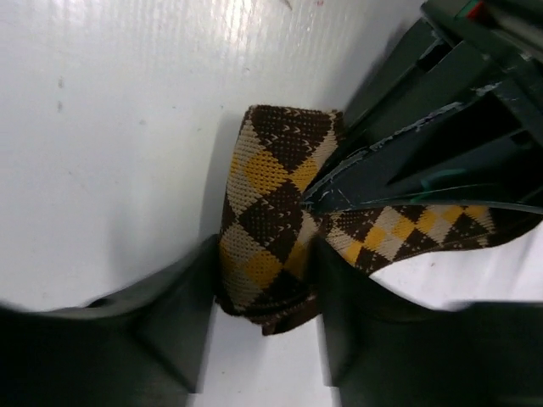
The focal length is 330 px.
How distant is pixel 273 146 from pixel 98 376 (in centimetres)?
8.7

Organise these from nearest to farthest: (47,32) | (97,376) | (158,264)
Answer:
(97,376)
(47,32)
(158,264)

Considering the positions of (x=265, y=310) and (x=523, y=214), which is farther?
(x=523, y=214)

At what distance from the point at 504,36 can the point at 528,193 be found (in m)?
0.063

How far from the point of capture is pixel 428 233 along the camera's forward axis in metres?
0.180

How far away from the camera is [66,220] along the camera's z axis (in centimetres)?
13.0

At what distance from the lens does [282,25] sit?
0.437 feet

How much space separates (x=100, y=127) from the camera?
0.123 meters

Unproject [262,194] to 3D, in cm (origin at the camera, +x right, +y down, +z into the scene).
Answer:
(-0.6, -0.3, 12.3)

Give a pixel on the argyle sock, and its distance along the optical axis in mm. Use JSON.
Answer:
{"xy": [271, 220], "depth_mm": 125}

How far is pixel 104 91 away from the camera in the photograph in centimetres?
12.0

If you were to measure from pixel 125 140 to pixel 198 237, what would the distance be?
51 mm

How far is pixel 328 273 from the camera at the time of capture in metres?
0.101

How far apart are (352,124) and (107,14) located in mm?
96

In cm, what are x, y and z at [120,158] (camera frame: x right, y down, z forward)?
(-6.1, -1.7, 12.9)

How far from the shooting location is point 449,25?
0.353 feet

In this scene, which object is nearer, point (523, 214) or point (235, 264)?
point (235, 264)

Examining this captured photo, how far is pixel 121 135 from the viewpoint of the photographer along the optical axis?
4.99 inches
